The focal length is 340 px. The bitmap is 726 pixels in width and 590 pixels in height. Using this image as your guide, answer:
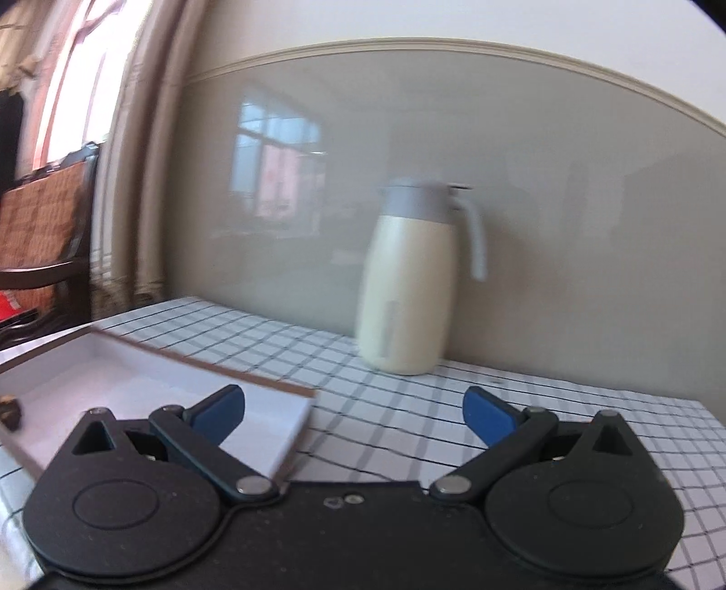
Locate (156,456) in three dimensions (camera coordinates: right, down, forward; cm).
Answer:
(-5.5, 4.0, 7.4)

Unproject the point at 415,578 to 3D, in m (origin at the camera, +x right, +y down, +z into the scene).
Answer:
(0.008, 0.038, 0.036)

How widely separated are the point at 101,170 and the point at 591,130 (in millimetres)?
1015

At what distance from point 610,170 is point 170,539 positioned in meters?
0.644

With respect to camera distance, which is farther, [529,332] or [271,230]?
[271,230]

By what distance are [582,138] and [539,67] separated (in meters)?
0.149

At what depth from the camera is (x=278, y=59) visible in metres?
0.561

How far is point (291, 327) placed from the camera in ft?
2.008

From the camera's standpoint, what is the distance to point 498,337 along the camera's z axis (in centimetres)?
52.9

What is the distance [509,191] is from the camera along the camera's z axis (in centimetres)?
48.0

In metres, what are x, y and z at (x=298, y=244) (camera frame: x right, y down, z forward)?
(-0.109, -0.123, 0.619)

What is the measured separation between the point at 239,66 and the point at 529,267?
742 mm

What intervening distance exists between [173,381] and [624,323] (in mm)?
679

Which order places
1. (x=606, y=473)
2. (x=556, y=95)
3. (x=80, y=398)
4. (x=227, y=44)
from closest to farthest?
(x=606, y=473) → (x=80, y=398) → (x=556, y=95) → (x=227, y=44)

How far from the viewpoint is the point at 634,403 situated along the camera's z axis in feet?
1.339

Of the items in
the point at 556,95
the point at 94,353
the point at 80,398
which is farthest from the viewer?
the point at 556,95

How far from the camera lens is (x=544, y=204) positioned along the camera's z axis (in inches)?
18.30

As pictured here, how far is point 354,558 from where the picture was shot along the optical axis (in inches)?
1.60

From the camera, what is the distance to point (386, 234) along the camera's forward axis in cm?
45.4

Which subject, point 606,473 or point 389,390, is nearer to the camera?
point 606,473

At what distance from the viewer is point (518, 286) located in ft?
1.654

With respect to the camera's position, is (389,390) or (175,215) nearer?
(389,390)

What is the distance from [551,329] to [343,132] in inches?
19.62
